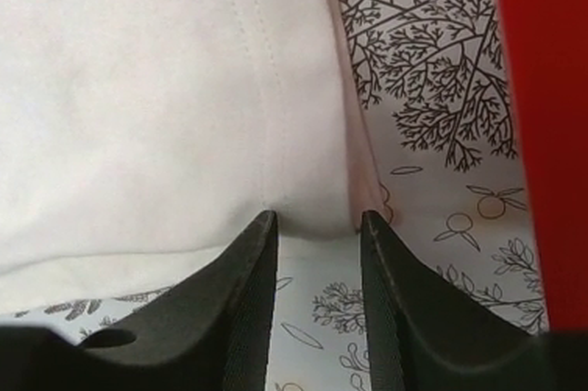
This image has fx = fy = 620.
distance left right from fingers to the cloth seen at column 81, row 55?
left: 6.1 cm
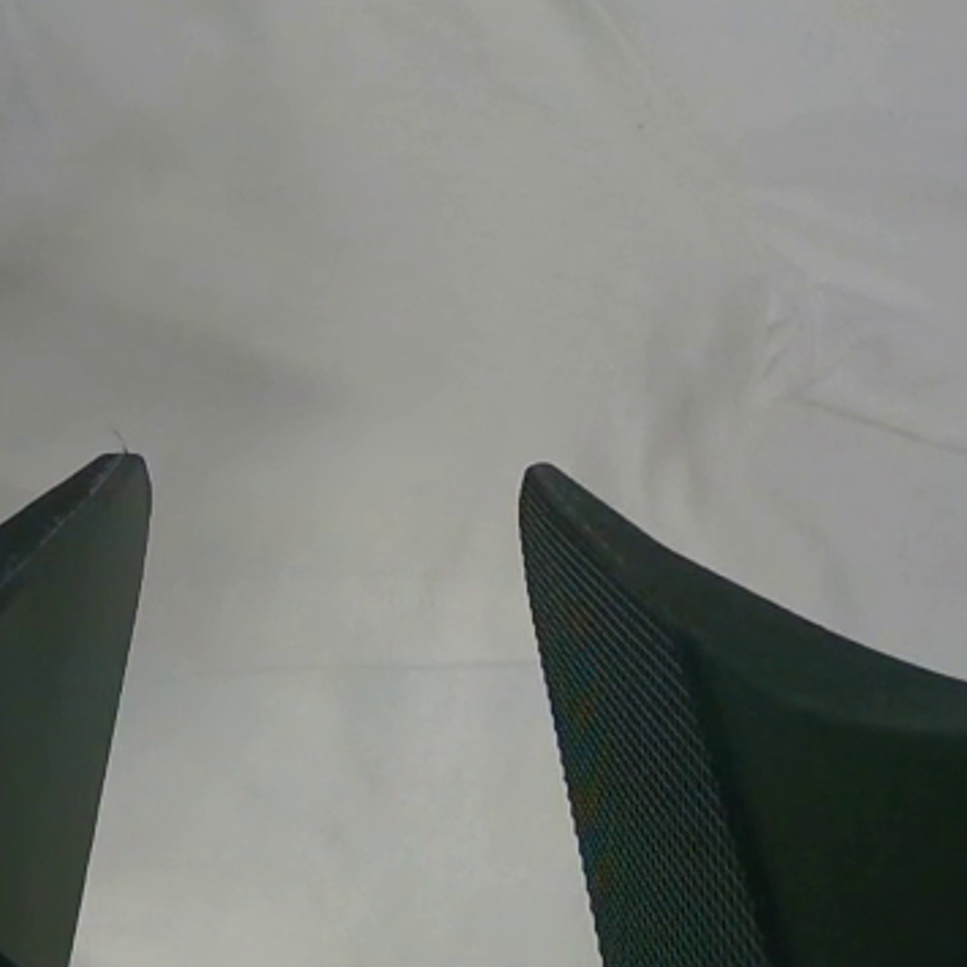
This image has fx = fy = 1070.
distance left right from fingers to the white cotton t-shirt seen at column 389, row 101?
right: 1.2 cm
